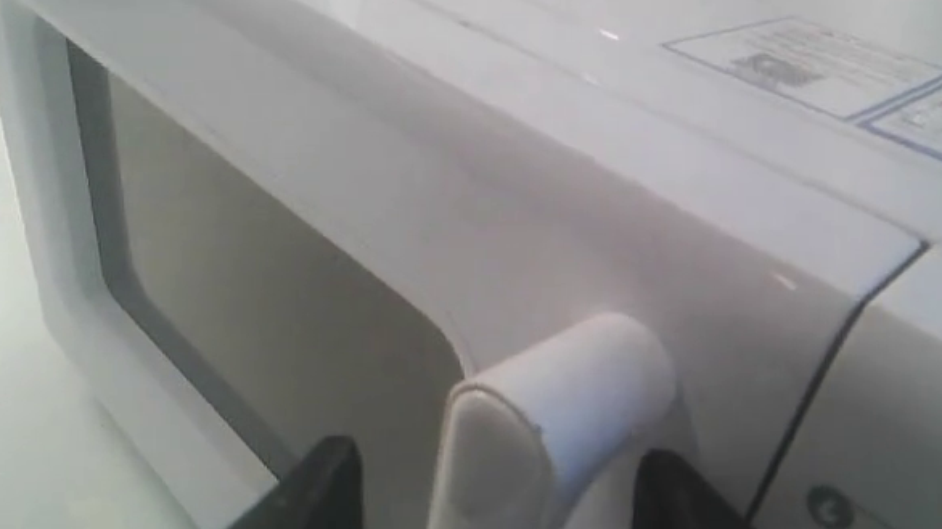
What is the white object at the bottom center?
It is a white handle on the front of the appliance.
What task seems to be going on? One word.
Opening
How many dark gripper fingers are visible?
There are two dark gripper fingers visible.
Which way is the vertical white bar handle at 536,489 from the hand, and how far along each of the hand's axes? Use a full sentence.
For the tool tip to get to the vertical white bar handle at 536,489, move it 5 millimeters right, 14 millimeters up and 17 millimeters back.
